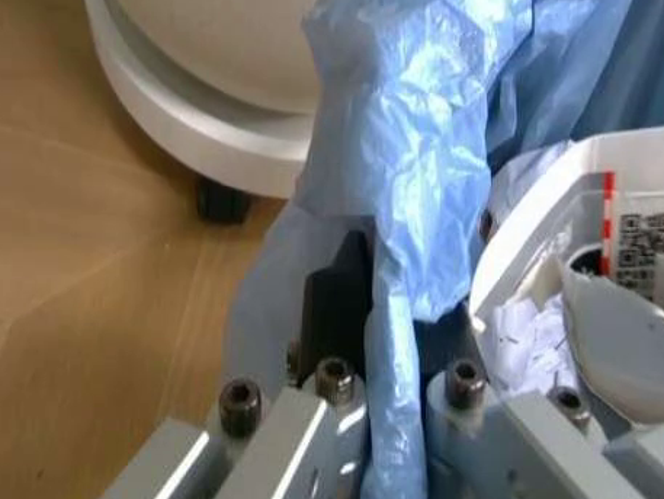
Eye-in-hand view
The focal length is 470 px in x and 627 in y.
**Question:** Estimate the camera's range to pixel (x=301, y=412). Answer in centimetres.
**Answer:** 8.3 cm

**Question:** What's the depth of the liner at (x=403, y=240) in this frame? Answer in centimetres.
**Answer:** 10.2 cm

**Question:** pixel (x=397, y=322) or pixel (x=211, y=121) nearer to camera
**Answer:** pixel (x=397, y=322)

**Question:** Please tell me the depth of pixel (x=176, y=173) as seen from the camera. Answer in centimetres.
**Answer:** 47.5 cm

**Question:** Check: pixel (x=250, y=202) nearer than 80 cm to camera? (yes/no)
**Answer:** yes

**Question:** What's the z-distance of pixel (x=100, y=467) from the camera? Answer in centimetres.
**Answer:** 37.5 cm

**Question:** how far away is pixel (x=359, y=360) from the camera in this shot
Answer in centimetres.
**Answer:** 10.1 cm

